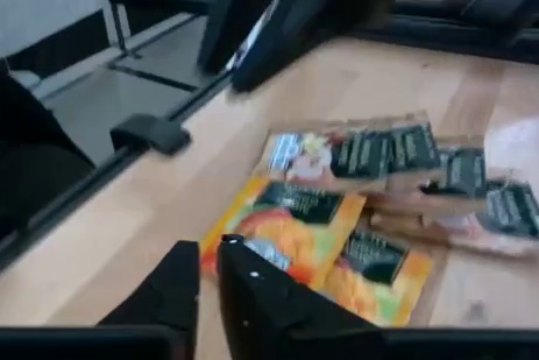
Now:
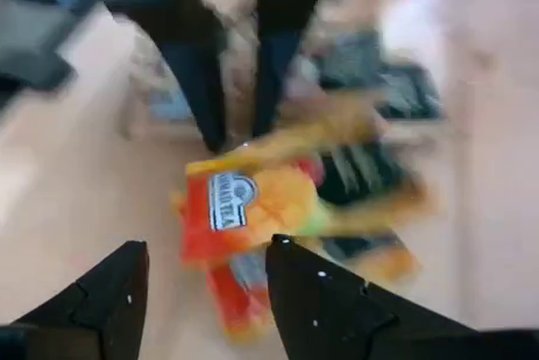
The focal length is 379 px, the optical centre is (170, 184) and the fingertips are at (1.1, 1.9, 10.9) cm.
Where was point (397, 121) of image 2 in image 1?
[500, 234]
